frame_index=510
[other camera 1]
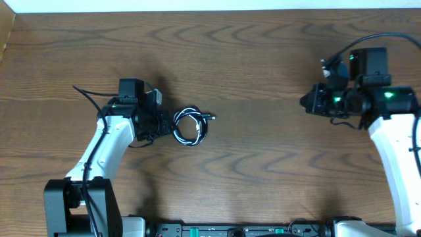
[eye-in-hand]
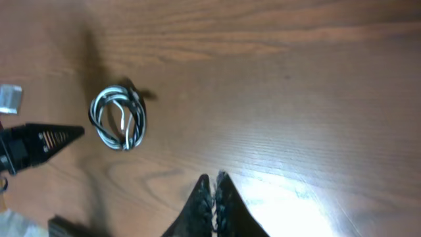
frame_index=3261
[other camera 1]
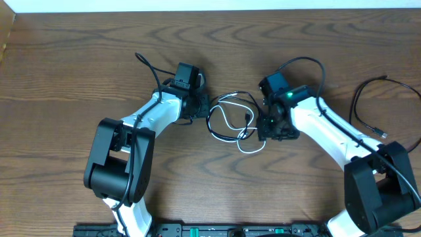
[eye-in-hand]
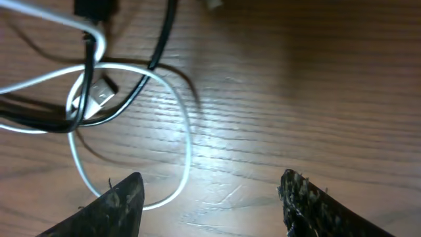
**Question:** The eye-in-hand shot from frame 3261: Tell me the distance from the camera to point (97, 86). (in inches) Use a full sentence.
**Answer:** From the look of it, point (97, 86) is 5.0 inches from the camera.

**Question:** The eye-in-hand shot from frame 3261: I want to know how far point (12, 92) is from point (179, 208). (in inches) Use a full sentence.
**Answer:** The estimated distance from point (179, 208) to point (12, 92) is 5.4 inches.

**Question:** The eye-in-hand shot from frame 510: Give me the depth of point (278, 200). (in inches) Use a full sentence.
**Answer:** In camera coordinates, point (278, 200) has a depth of 11.1 inches.

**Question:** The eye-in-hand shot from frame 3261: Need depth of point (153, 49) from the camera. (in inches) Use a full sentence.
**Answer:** The distance from the camera to point (153, 49) comes out to 4.5 inches.

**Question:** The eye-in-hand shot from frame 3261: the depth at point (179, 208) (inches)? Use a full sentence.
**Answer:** In camera coordinates, point (179, 208) has a depth of 6.6 inches.

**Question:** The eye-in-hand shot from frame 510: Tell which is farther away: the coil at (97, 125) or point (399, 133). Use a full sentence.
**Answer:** For the coil at (97, 125) versus point (399, 133), the deeper object is the coil at (97, 125).

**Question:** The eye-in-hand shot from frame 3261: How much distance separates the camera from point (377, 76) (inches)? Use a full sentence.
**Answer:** From where the picture was taken, point (377, 76) is about 4.4 inches away.

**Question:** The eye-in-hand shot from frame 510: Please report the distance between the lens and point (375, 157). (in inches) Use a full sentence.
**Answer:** In camera coordinates, point (375, 157) has a depth of 9.0 inches.

